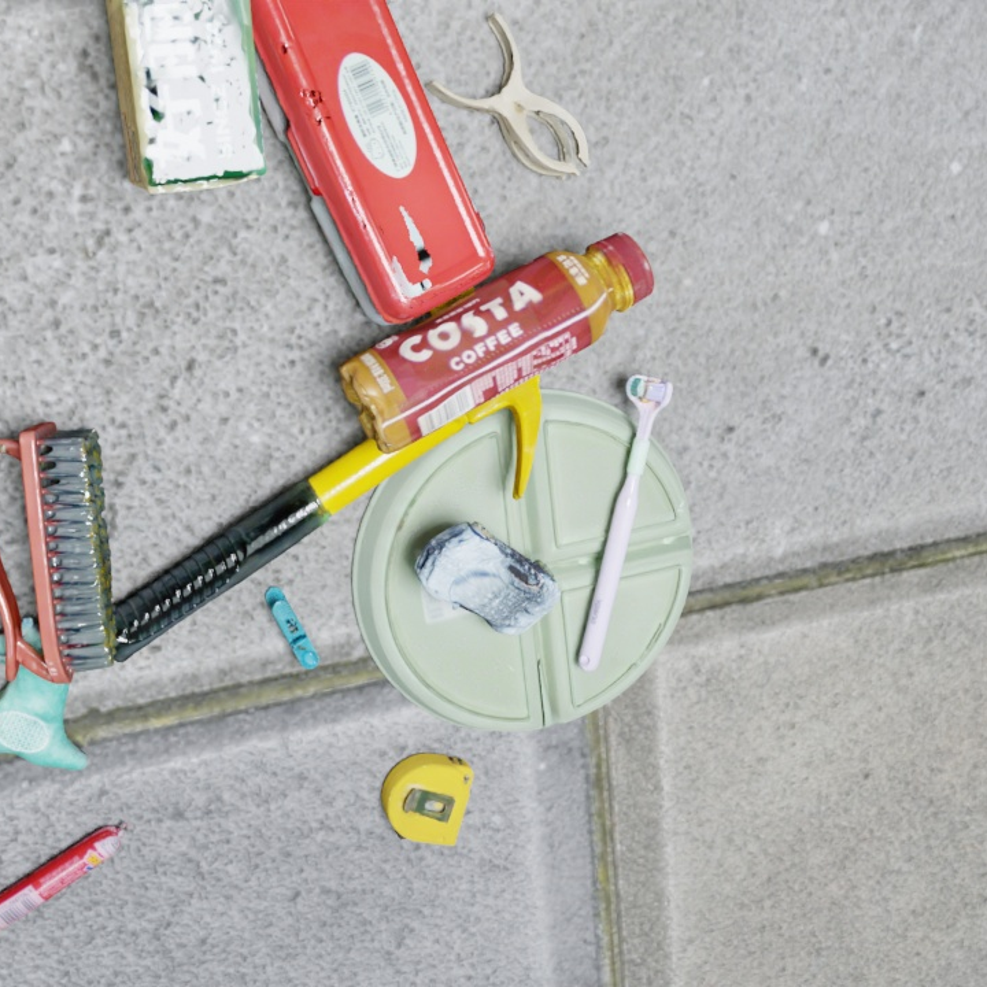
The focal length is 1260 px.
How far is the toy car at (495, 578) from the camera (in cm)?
73.9
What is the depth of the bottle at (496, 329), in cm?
68.7
